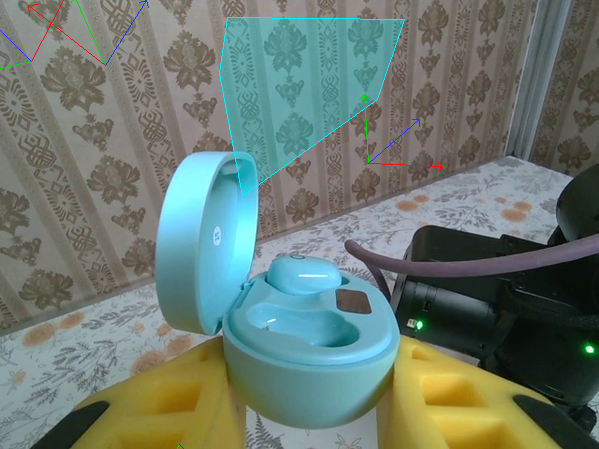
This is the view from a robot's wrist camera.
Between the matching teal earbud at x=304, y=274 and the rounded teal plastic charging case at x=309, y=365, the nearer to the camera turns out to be the rounded teal plastic charging case.
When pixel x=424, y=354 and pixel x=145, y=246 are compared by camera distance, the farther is pixel x=145, y=246.
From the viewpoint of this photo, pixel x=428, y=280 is 20.3 centimeters away.
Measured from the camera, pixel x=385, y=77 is 63.5 centimeters away.
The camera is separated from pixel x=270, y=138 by 59.2 centimeters.
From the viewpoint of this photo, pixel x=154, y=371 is 7.5 centimeters away.
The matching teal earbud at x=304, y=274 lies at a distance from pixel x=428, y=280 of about 12.8 centimeters.
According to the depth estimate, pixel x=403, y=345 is 8.4 centimeters from the camera.
